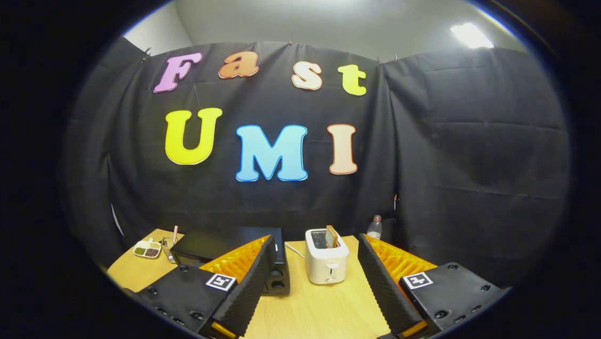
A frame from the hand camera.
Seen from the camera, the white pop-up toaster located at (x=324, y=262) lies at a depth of 0.440 meters.
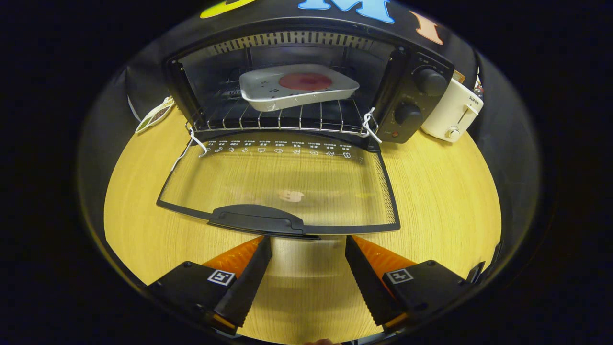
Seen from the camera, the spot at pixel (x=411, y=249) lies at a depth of 0.151 meters.
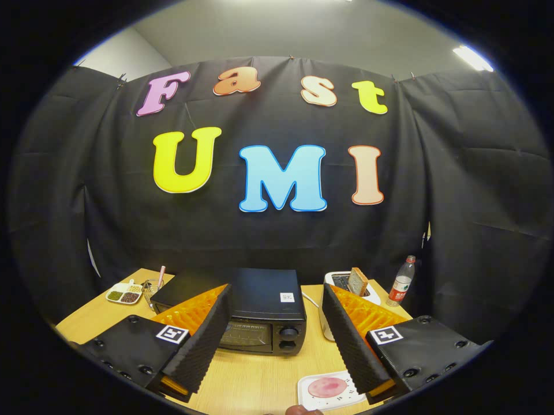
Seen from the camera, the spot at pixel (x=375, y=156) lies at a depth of 0.769 meters.
